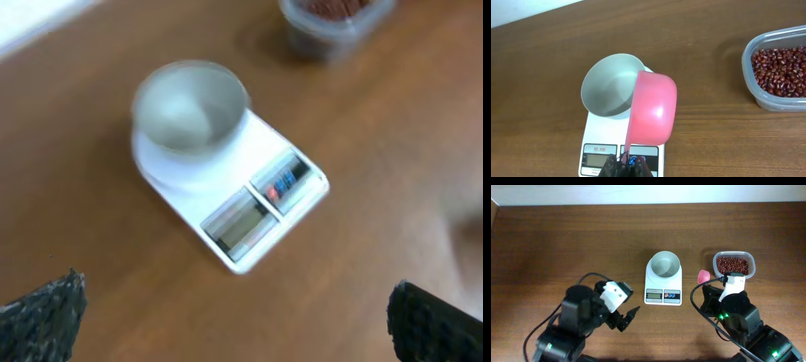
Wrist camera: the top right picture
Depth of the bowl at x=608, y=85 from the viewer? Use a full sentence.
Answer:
The bowl at x=608, y=85 is at a depth of 40.3 centimetres.
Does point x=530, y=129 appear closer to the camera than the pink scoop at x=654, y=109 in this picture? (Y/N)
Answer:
N
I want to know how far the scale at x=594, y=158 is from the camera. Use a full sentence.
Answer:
The scale at x=594, y=158 appears at a camera distance of 36.8 centimetres.
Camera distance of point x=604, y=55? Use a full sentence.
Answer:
The z-distance from the camera to point x=604, y=55 is 50.6 centimetres.
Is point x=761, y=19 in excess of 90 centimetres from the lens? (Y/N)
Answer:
N
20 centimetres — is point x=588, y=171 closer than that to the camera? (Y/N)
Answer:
N
